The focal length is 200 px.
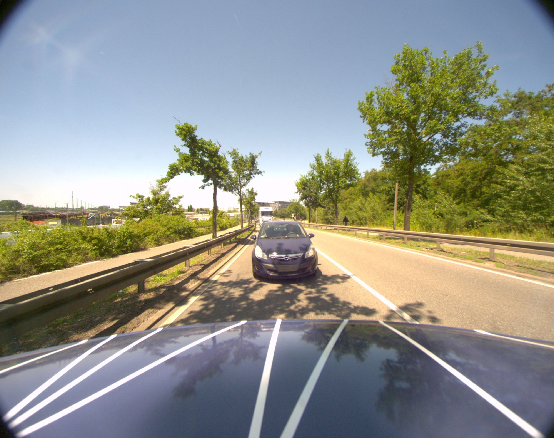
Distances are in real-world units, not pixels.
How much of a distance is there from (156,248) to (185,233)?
4.08 metres

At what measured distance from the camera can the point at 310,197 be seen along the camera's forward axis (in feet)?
110

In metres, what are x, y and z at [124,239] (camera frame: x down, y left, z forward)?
(0.85, 6.37, 8.38)

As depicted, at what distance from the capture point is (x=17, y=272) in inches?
193

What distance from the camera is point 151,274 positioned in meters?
3.63

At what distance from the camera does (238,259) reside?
332 inches

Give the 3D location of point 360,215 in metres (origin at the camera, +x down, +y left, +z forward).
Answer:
(-0.51, -13.45, 31.52)

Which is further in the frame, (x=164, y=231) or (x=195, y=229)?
(x=195, y=229)

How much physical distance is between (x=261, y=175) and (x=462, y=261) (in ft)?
63.9

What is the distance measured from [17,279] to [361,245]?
41.7 feet

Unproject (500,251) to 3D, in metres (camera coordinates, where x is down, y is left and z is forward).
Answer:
(0.91, -6.31, 5.50)

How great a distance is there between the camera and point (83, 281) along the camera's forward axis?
516cm

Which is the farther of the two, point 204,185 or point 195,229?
point 195,229

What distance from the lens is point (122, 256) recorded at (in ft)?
26.6

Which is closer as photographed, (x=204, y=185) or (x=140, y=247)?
(x=140, y=247)

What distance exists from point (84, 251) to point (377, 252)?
11.2 m

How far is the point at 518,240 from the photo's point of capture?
10883 millimetres

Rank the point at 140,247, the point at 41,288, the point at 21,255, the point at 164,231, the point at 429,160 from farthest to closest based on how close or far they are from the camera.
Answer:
the point at 164,231 > the point at 429,160 > the point at 140,247 > the point at 21,255 > the point at 41,288

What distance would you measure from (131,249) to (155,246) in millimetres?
1941

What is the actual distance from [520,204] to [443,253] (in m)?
11.4

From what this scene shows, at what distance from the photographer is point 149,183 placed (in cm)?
1686

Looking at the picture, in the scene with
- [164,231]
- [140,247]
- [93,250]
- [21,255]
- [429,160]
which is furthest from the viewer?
[164,231]

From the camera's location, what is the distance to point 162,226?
12286 mm
